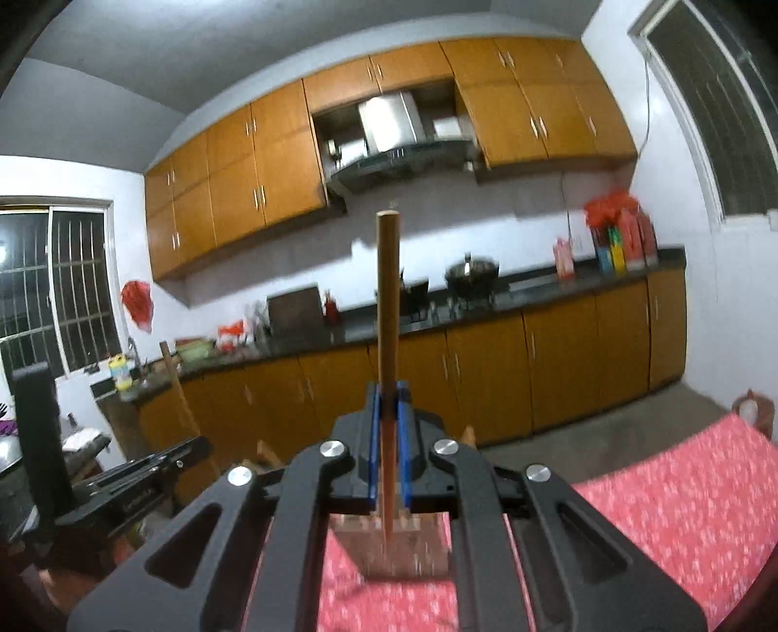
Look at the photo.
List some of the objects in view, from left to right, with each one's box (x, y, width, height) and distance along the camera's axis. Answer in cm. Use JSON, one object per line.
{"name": "red plastic bag", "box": [121, 281, 33, 52], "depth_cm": 161.7}
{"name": "wooden kitchen cabinet", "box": [170, 132, 39, 66], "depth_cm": 165.4}
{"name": "wooden kitchen cabinet", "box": [174, 180, 42, 84], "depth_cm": 173.7}
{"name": "wooden kitchen cabinet", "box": [206, 105, 48, 69], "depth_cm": 157.8}
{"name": "wooden kitchen cabinet", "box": [210, 154, 55, 92], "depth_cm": 163.3}
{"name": "wooden kitchen cabinet", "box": [251, 80, 59, 72], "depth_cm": 149.6}
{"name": "wooden kitchen cabinet", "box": [257, 127, 69, 98], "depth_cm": 157.3}
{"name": "wooden kitchen cabinet", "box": [299, 346, 75, 90], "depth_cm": 149.5}
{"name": "wooden kitchen cabinet", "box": [303, 56, 77, 58], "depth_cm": 141.1}
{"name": "range hood", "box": [327, 92, 153, 104], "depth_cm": 136.5}
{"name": "wooden kitchen cabinet", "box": [371, 42, 82, 50], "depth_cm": 135.0}
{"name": "wooden kitchen cabinet", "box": [446, 316, 86, 128], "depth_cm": 136.7}
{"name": "wooden kitchen cabinet", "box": [461, 81, 86, 87], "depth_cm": 134.9}
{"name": "wooden kitchen cabinet", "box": [522, 84, 75, 74], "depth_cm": 128.0}
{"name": "wooden kitchen cabinet", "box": [524, 296, 76, 136], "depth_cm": 129.5}
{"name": "wooden kitchen cabinet", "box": [596, 281, 54, 128], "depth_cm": 122.6}

